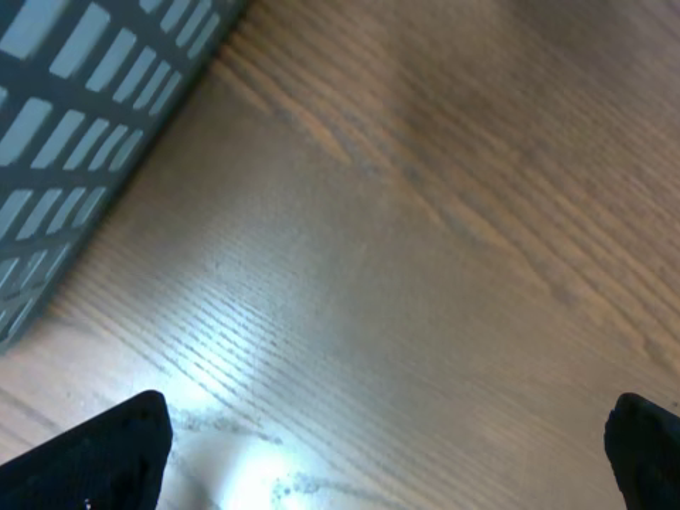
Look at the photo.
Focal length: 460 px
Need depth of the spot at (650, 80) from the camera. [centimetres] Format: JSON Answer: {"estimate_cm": 29.0}
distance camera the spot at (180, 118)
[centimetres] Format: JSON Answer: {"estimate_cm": 29.9}
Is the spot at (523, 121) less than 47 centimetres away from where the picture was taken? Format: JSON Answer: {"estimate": true}
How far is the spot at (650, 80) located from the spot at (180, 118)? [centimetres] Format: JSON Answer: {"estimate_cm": 31.1}
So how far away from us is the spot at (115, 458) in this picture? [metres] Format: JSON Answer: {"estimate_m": 0.082}
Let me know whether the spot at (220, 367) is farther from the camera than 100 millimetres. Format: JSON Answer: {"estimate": true}
